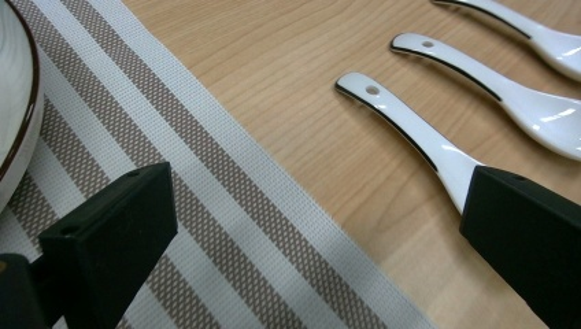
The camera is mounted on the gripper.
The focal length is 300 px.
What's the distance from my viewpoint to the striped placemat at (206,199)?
0.128 m
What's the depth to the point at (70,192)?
0.122 m
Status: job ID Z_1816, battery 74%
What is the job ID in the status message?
The job ID is Z_1816.
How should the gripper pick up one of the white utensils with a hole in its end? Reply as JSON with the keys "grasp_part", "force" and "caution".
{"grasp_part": "middle of the handle", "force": "gentle but firm", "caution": "the surface is smooth and glossy, so it may slip, and it could chip if dropped"}
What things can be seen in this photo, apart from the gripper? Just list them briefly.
White spoons, a striped placemat, part of a dark-rimmed dish, a wooden table
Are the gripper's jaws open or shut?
The gripper's jaws are open.
